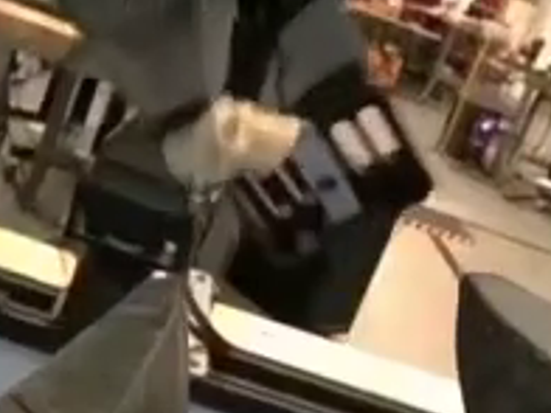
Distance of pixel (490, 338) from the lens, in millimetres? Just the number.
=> 96
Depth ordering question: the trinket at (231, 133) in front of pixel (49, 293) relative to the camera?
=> yes
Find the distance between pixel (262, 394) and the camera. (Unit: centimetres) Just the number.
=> 70.1
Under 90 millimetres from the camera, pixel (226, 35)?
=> no
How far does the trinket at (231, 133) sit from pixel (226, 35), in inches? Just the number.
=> 1.0
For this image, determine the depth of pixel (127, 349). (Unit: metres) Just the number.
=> 0.082
